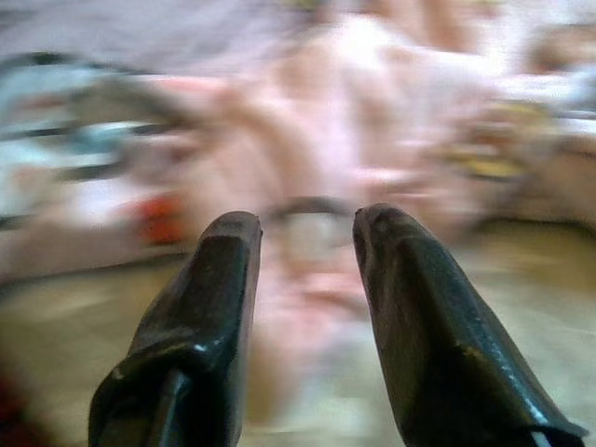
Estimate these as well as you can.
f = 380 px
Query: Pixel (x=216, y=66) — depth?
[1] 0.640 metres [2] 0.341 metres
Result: 2
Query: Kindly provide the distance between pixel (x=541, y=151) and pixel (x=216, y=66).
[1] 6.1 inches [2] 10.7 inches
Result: 2
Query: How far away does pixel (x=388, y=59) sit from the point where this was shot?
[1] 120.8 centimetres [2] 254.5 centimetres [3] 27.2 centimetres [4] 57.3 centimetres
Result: 3
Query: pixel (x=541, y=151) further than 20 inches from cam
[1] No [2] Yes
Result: 1
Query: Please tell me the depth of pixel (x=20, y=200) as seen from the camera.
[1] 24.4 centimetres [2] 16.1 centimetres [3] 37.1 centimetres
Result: 1
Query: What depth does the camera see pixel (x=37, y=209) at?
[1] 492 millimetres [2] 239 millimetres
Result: 2
